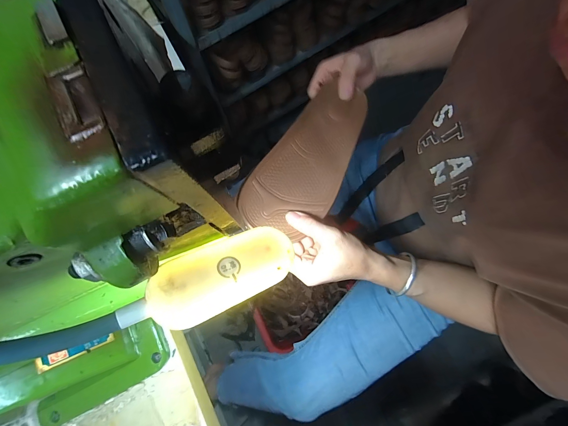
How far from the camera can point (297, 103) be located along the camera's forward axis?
1.276m

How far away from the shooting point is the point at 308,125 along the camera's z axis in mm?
328

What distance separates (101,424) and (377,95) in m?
0.672

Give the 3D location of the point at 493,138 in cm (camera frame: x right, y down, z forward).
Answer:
(18.1, -6.4, 22.5)

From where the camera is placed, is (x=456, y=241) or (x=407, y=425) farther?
(x=407, y=425)

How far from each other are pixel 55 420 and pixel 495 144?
607mm

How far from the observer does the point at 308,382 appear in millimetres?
466

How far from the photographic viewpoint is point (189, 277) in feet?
0.408

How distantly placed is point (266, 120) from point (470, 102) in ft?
3.319

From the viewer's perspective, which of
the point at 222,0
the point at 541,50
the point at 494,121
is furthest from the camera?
the point at 222,0

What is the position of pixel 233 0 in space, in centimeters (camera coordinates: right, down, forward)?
(-12.8, -53.7, 65.8)

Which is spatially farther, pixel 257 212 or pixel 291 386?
pixel 291 386

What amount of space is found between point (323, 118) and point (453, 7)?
1433 mm

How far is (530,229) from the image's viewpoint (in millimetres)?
197

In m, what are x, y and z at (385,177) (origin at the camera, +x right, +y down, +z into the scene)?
(0.188, -0.066, 0.480)

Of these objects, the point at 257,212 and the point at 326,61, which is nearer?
the point at 257,212

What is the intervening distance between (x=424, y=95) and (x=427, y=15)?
3.692 feet

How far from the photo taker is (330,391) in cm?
45.6

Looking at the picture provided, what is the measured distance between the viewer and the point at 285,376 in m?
0.482

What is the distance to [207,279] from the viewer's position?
126mm

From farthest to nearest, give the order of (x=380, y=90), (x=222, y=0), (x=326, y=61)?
(x=222, y=0) > (x=380, y=90) > (x=326, y=61)

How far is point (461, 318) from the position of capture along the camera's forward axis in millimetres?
332

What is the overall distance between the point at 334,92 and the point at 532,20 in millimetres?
211
